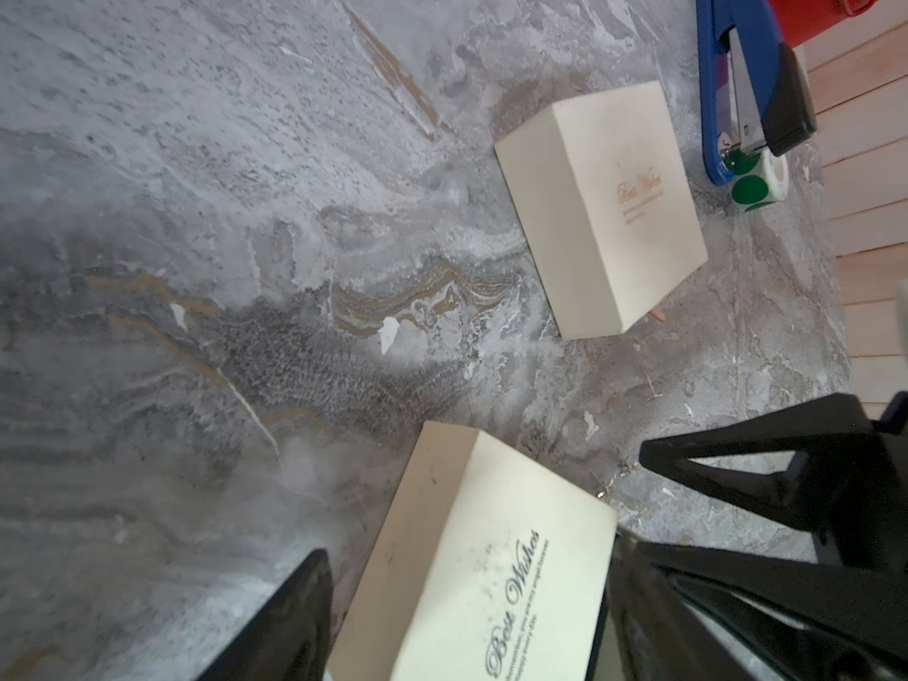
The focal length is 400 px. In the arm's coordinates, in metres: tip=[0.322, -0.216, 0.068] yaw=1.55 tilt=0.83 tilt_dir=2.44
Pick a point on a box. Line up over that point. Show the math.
Box: at (592, 165)
Going straight down, the gripper lands at: (423, 532)
Offset right in the image ≈ 0.069 m
Offset up in the image ≈ 0.124 m
Image right, in the arm's axes = (cos(yaw), sin(yaw)) = (cos(1.55), sin(1.55)) = (0.021, 1.000)
Image up, in the arm's axes = (-sin(yaw), cos(yaw)) = (-1.000, 0.021)
Move = offset right · image right + offset up · image up = 0.069 · (0.021, 1.000) + 0.124 · (-1.000, 0.021) = (-0.123, 0.072) m
Target = tip + move = (0.322, -0.216) + (-0.123, 0.072) = (0.199, -0.144) m
Length of the move = √((-0.123)² + 0.072²) = 0.143 m
Lined up before the move (within 0.02 m)? 0.143 ≥ 0.02, so no
